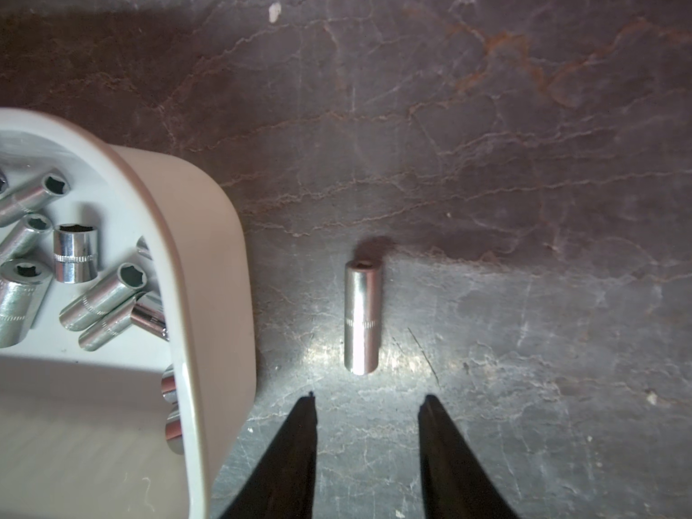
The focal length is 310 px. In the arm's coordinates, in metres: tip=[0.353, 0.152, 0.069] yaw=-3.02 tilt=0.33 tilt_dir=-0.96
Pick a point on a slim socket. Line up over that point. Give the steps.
Slim socket: pixel (361, 316)
Where the gripper would land: (382, 339)
Offset right in the image ≈ -0.010 m
Offset up in the image ≈ 0.012 m
Image right, in the arm's axes = (cos(yaw), sin(yaw)) = (cos(-3.02), sin(-3.02)) = (-0.993, -0.121)
Image up, in the arm's axes = (-sin(yaw), cos(yaw)) = (0.121, -0.993)
Move = offset right × image right + offset up × image up = -0.010 × (-0.993, -0.121) + 0.012 × (0.121, -0.993) = (0.011, -0.011) m
Target = tip + move = (0.353, 0.152) + (0.011, -0.011) = (0.364, 0.141) m
Length of the move = √(0.011² + (-0.011)²) = 0.016 m
Lined up before the move (within 0.02 m)? 0.016 < 0.02, so yes
